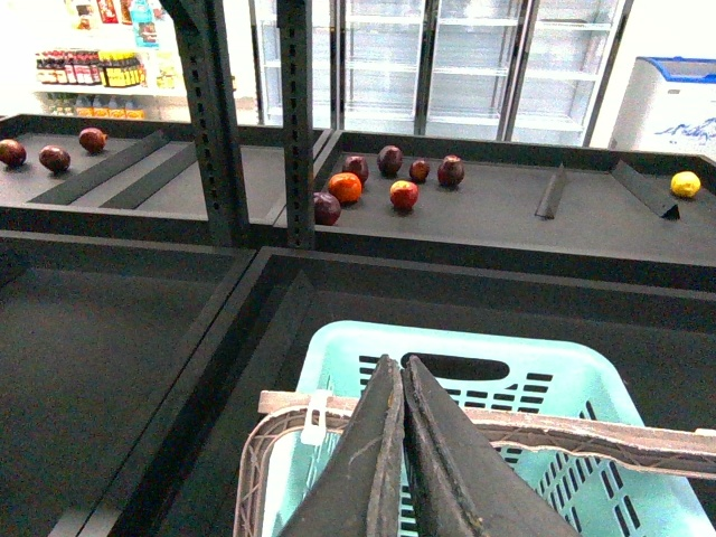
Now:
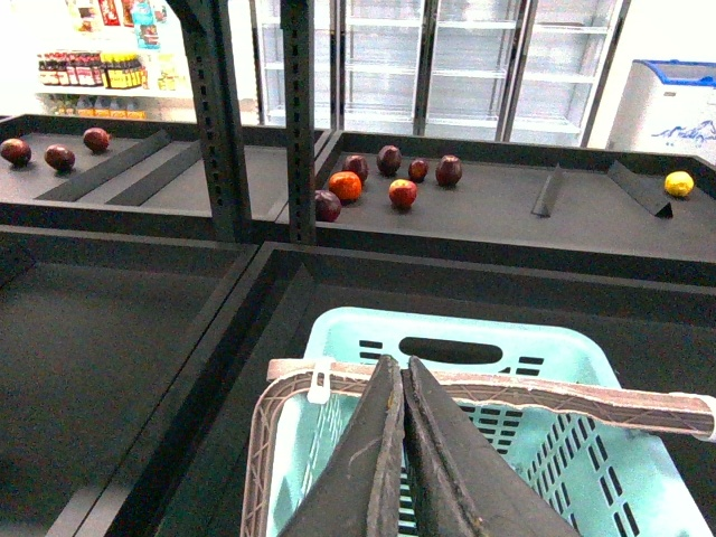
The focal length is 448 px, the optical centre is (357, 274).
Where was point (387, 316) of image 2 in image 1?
[388, 330]
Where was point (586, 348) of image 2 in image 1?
[599, 365]
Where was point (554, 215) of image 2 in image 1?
[558, 217]
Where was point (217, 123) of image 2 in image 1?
[213, 125]
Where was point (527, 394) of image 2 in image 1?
[543, 435]
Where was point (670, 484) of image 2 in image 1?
[694, 522]
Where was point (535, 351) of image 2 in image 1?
[544, 368]
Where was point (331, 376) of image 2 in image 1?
[327, 413]
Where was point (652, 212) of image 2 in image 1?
[659, 213]
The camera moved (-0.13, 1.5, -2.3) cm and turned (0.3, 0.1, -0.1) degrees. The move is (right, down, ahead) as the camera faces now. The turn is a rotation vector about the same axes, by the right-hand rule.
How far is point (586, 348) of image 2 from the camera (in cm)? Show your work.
In image 1: (599, 365)
Lens distortion: small
With the camera's turn undone = (599, 365) rotated by (-0.3, -0.1, 0.1) degrees = (598, 368)
Parallax in y = 368 - 348 = 20 px
Pixels from centre = 368 - 274 = 94 px
Depth = (focal length * move down - pixels from centre * move ahead) / parallax = (448 * 1.5 - 94 * (-2.3)) / 20 = (672 - (-216.2)) / 20 = 888.2 / 20 = 44.4 cm
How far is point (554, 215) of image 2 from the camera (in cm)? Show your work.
In image 1: (558, 217)
Lens distortion: small
With the camera's turn undone = (558, 217) rotated by (-0.3, -0.1, 0.1) degrees = (557, 220)
Parallax in y = 220 - 215 = 5 px, too small to triangulate
Estimated depth ≈ 116.9 cm
